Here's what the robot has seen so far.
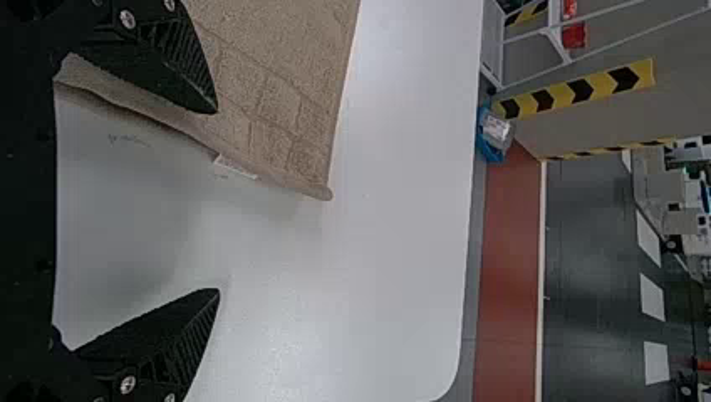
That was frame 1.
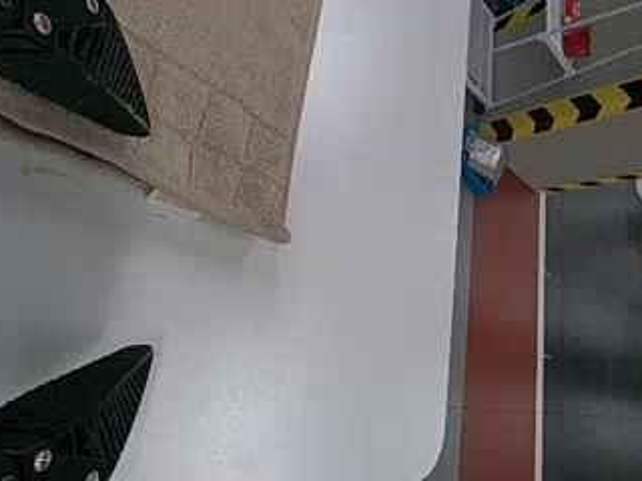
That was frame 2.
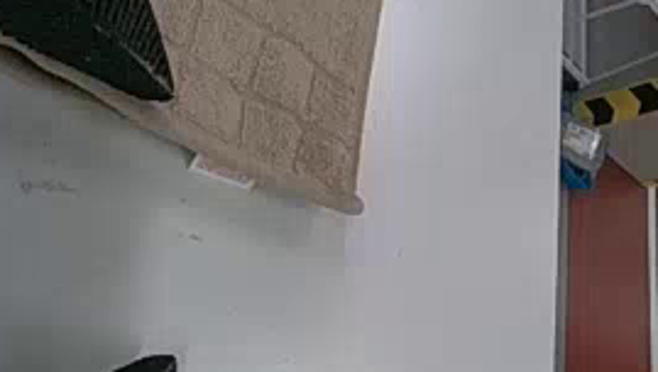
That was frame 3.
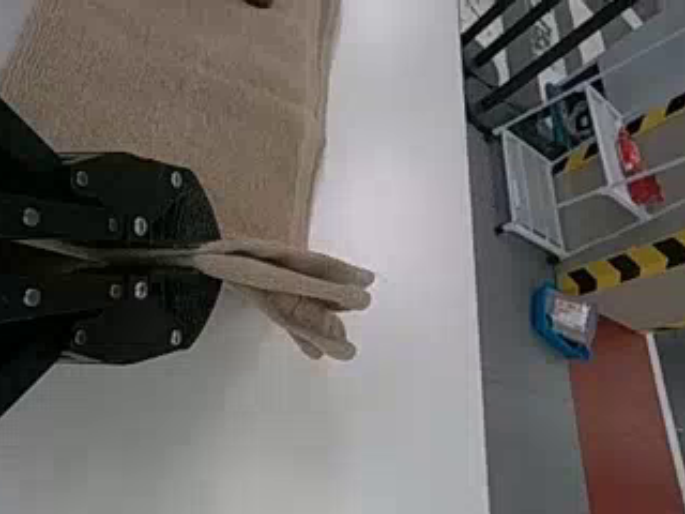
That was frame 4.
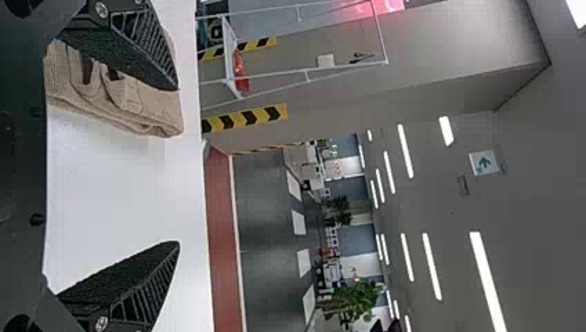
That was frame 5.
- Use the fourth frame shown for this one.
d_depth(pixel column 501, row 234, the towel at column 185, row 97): 165.6 centimeters
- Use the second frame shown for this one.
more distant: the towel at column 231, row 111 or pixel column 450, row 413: Pixel column 450, row 413
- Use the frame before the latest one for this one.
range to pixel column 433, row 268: 37.8 centimeters
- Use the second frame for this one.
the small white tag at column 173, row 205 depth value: 21.0 centimeters
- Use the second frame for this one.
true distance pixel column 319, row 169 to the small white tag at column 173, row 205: 10.8 centimeters
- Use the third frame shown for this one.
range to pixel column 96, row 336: 17.9 centimeters
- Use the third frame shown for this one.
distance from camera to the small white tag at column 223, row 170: 21.8 centimeters
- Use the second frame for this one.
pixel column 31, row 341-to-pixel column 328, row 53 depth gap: 13.6 centimeters
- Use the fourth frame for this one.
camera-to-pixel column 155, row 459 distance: 22.1 centimeters
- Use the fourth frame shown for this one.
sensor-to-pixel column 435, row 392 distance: 33.3 centimeters
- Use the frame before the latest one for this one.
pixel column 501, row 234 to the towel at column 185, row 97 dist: 183.0 centimeters
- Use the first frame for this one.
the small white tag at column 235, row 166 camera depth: 21.2 centimeters
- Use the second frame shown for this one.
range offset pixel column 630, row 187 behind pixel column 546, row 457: 237.9 centimeters
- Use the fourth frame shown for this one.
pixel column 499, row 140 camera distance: 219.8 centimeters
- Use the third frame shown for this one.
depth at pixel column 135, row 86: 18.0 centimeters
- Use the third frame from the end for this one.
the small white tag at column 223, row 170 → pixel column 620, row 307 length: 246.5 centimeters
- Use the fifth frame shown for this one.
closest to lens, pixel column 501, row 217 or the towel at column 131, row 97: The towel at column 131, row 97
